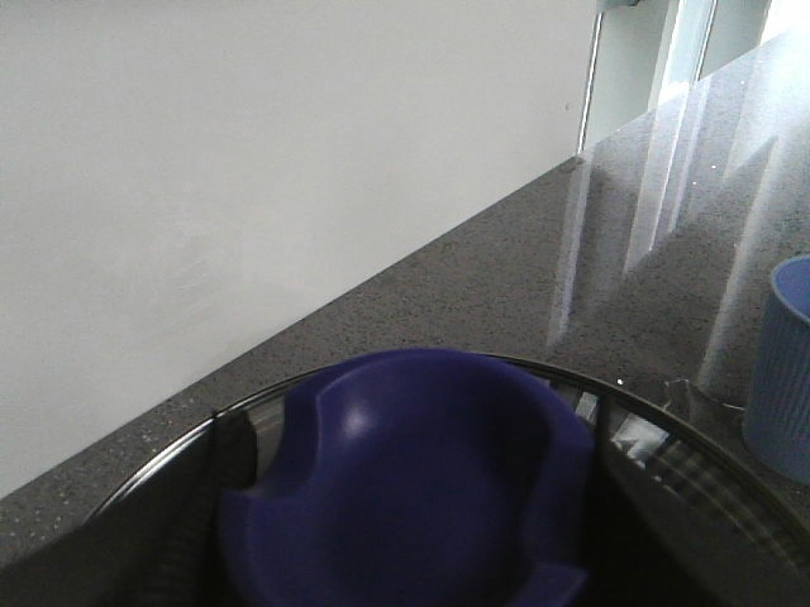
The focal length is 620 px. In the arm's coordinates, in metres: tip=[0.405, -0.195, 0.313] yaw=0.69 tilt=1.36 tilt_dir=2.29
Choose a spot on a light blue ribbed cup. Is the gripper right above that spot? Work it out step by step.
Light blue ribbed cup: at (777, 414)
Where the gripper would land: (403, 455)
Error right in the picture ≈ 0.170 m
Error up in the picture ≈ 0.136 m
Picture right, in the arm's axes = (cos(yaw), sin(yaw)) = (cos(0.69), sin(0.69)) = (0.771, 0.637)
Picture up, in the arm's axes = (-sin(yaw), cos(yaw)) = (-0.637, 0.771)
Move = error right × picture right + error up × picture up = 0.170 × (0.771, 0.637) + 0.136 × (-0.637, 0.771) = (0.044, 0.213) m
New position = tip + move = (0.405, -0.195) + (0.044, 0.213) = (0.449, 0.018) m
Length of the move = √(0.044² + 0.213²) = 0.217 m
Lined up (within 0.02 m)? 0.217 ≥ 0.02, so no
